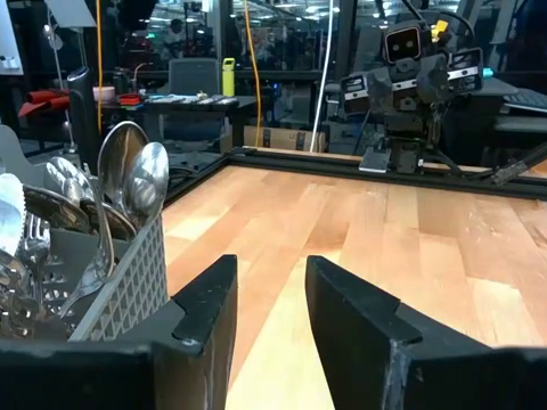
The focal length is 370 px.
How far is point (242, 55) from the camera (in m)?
3.510
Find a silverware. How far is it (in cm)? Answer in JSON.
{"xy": [48, 204], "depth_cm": 22.1}
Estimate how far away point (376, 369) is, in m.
0.061
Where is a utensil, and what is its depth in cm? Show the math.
Position in the image: (147, 175)
Edge pixels: (126, 181), (166, 188)
Apparent span = sqrt((166 - 126)**2 + (188 - 181)**2) = 41 px
Actual span ~ 2.7 cm
Depth = focal length * actual span / apparent span = 370 * 2.7 / 41 = 24.4 cm
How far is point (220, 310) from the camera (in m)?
0.073
